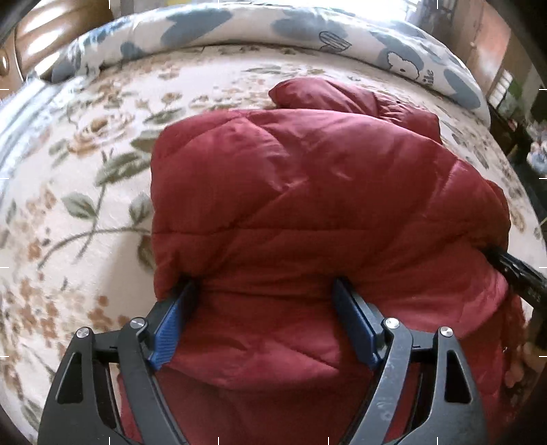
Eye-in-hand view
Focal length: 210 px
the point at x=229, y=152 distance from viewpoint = 3.8 inches.
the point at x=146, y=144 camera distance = 8.9 inches.
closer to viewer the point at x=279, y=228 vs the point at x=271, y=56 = The point at x=279, y=228.
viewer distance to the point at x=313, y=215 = 3.8 inches.
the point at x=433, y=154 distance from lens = 3.8 inches.
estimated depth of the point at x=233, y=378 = 3.2 inches.
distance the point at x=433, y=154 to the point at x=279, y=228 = 4.4 inches.
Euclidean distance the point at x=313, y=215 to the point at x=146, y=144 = 9.3 inches.
